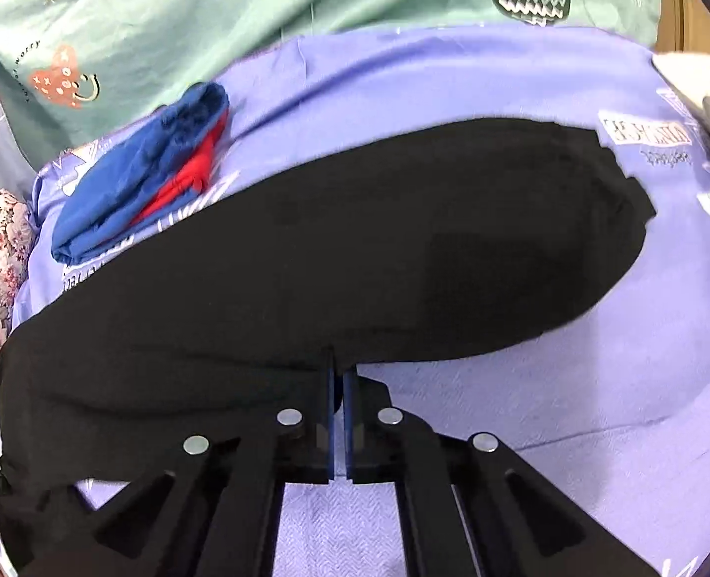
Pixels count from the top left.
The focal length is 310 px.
Tell me if the point at (250, 138) is farther away than the point at (593, 288).
yes
Tell me which of the point at (374, 508) and the black pants located at (295, 263) sits nearer to the lens.
the point at (374, 508)
The point at (280, 343) — depth in centimetres? A rough figure will do.
approx. 15 centimeters
For this photo, is the point at (227, 240) or the point at (477, 33) closer to the camera?
the point at (227, 240)
Please report the distance between the lens and the point at (507, 151). Answer in centimetres. A rough figure will do.
approx. 16 centimeters
In three-dimensional space, how far apart are the black pants located at (295, 263) and the point at (250, 138) in centimetres? A rough figure will do.
approx. 19 centimeters
